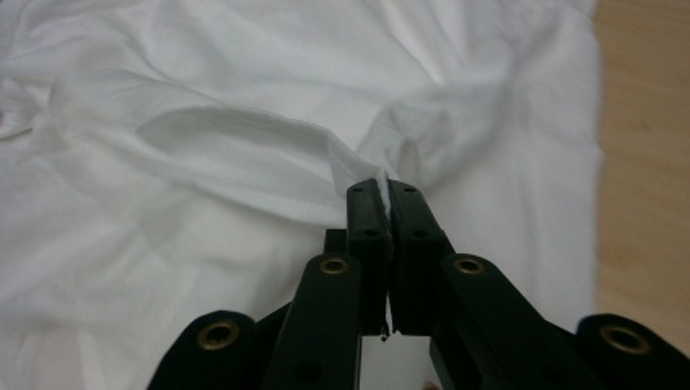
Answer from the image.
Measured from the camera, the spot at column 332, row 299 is 6.3cm away.
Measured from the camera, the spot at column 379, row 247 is 7.8cm away.
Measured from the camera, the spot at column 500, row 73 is 24.6cm away.
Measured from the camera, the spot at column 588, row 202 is 19.5cm away.
